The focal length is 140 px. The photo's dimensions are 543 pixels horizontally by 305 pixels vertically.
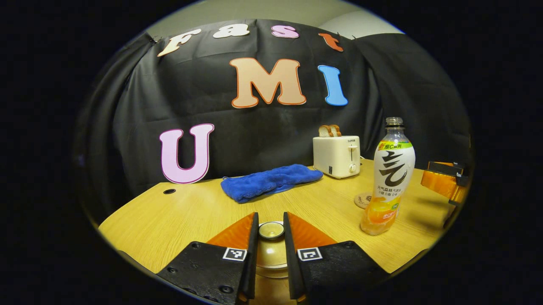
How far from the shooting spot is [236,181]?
15.03 inches

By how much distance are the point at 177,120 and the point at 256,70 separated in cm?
45.4

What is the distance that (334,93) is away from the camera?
1.942 ft

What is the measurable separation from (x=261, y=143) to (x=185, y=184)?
384mm

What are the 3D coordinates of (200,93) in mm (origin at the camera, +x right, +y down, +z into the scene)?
(-320, -316, 501)

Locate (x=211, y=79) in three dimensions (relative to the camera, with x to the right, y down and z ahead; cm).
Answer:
(-28.0, -40.4, 49.8)

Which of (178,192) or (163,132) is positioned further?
(163,132)

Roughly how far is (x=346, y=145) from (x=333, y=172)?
0.10 meters

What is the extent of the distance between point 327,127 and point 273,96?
297 millimetres

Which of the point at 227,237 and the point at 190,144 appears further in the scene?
the point at 190,144

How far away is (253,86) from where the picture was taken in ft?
1.80

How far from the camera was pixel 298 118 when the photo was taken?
611 mm

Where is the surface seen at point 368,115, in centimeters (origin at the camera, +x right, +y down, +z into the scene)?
(52.9, -24.5, 57.4)

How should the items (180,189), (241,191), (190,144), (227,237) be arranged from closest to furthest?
(227,237) < (241,191) < (180,189) < (190,144)

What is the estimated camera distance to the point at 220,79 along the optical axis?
1.668 ft

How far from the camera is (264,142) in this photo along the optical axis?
596mm

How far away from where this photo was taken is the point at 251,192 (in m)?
0.32

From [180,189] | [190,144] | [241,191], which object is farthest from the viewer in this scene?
[190,144]

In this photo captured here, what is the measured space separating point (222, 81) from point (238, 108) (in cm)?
17.5

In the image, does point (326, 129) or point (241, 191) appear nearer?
point (241, 191)

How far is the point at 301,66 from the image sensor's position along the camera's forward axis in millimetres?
568

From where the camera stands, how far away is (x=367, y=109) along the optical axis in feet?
1.87

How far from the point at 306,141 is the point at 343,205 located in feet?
1.46
